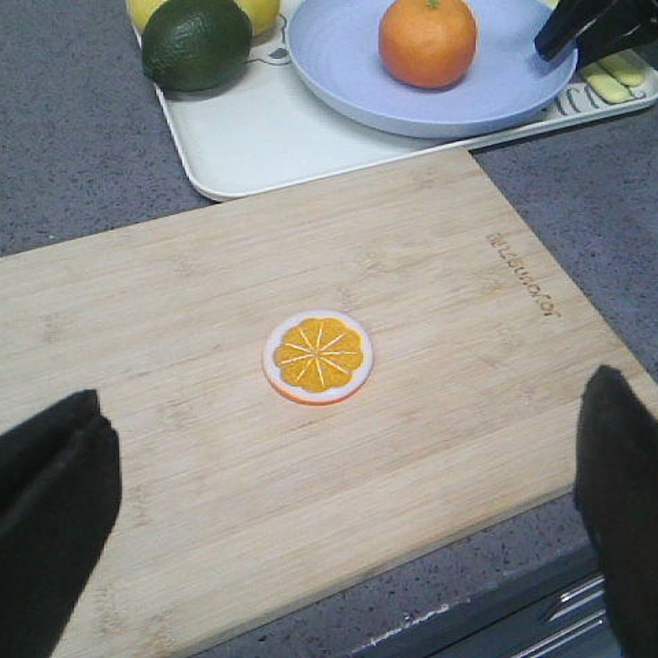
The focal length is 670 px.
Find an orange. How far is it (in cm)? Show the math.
Pixel: (427, 34)
Opposite edges: (379, 44), (474, 44)
Apparent span = 474 - 379 = 95 px
True span: about 7.1 cm
Distance from the camera = focal length * true span / apparent span = 670 * 7.1 / 95 = 50.1 cm
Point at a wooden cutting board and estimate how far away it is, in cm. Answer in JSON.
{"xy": [265, 501], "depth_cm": 30.3}
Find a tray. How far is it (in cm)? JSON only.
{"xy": [262, 136], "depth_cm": 48.8}
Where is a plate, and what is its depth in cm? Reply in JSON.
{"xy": [509, 82], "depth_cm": 53.7}
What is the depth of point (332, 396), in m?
0.33
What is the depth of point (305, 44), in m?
0.54
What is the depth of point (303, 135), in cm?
49.1
